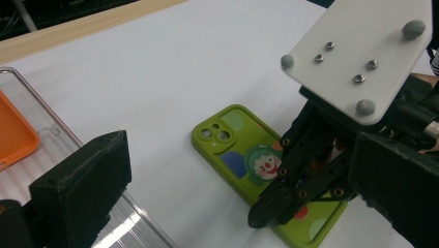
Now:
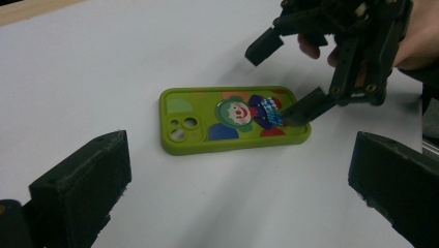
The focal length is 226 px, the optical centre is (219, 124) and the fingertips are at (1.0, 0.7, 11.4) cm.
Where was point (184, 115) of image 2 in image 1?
[228, 128]
